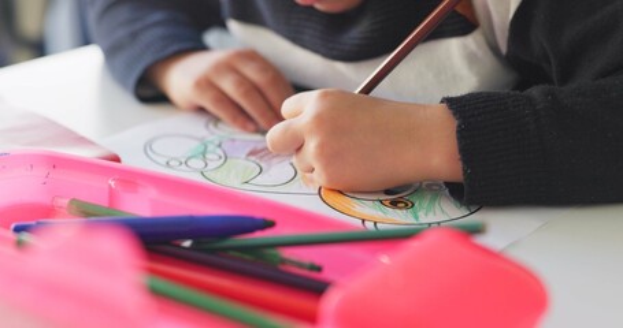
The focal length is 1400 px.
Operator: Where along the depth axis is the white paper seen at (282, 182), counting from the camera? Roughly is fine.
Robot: 80 cm
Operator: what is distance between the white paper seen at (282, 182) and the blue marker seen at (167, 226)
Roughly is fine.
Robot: 19 cm
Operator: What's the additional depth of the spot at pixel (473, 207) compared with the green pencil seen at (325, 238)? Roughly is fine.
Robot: 17 cm
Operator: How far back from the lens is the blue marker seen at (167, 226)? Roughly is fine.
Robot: 61 cm
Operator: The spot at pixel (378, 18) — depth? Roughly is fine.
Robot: 89 cm
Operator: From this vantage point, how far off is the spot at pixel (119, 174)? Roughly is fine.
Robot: 71 cm
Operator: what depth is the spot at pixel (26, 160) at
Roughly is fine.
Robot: 73 cm
